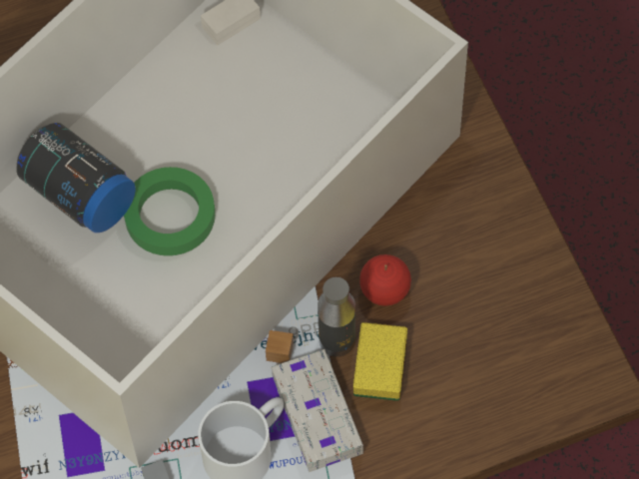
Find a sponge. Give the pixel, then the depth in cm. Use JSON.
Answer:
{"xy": [379, 361], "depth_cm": 242.9}

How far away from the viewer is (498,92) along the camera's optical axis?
3343mm

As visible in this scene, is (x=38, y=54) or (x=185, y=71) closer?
(x=38, y=54)

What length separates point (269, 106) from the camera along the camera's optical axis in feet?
8.611

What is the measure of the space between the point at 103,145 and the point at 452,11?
3.260 feet

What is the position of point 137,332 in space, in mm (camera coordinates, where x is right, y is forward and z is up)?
(-223, 2479, -114)

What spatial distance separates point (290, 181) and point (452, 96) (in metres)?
0.242

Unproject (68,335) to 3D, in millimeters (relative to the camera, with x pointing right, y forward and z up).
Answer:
(-307, 2479, -118)

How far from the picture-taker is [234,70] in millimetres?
2651

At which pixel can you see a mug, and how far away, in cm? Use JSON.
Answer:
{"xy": [238, 439], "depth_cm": 241.1}

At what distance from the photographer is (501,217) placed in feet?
8.363

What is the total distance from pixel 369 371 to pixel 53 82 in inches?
20.96

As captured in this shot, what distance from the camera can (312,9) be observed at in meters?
2.614

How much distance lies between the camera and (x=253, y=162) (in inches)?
101.84

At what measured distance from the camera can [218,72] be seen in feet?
8.694

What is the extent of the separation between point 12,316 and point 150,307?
244 mm

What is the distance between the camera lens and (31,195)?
8.433 feet

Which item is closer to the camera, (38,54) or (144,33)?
(38,54)
